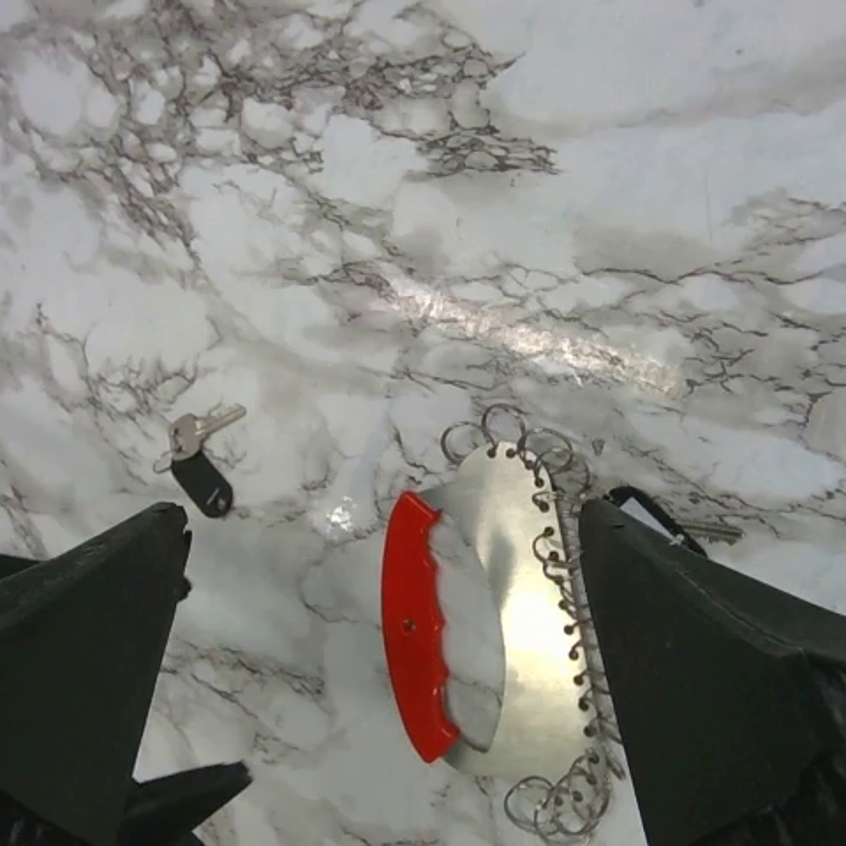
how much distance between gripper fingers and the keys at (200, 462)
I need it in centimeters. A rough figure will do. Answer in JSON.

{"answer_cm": 25}

